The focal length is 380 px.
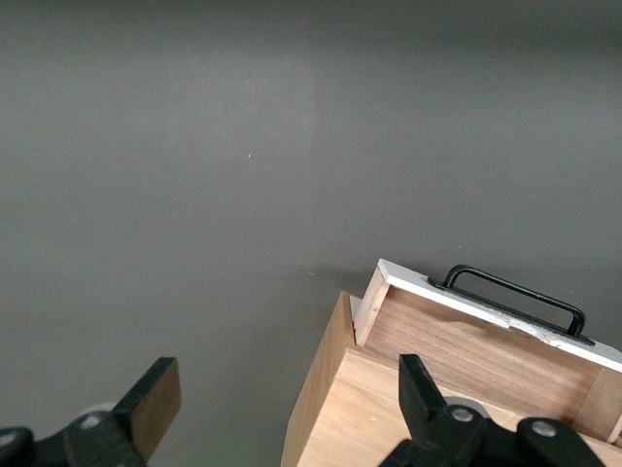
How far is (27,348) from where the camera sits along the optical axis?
25.41 inches

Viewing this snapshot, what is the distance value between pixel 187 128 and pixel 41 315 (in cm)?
40.7

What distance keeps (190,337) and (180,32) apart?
47.0 cm

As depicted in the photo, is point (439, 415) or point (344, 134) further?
point (344, 134)

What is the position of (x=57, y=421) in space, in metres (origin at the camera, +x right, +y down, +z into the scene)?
(-0.460, 0.330, 0.670)

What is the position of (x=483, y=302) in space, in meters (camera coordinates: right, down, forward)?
(0.192, 0.073, 0.425)

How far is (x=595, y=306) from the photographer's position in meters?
0.585

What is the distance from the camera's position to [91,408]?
661mm

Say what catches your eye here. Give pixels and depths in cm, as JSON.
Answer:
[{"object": "cabinet", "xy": [368, 419], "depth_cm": 40.7}]

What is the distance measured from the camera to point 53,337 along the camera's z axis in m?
0.639

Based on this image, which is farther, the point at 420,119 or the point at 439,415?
the point at 420,119

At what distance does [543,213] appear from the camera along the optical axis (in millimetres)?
562

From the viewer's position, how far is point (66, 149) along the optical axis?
0.577 m

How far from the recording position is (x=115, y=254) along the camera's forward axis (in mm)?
606

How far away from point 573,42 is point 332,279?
478mm

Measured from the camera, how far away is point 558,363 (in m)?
0.479

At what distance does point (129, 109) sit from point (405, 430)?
57.2 cm
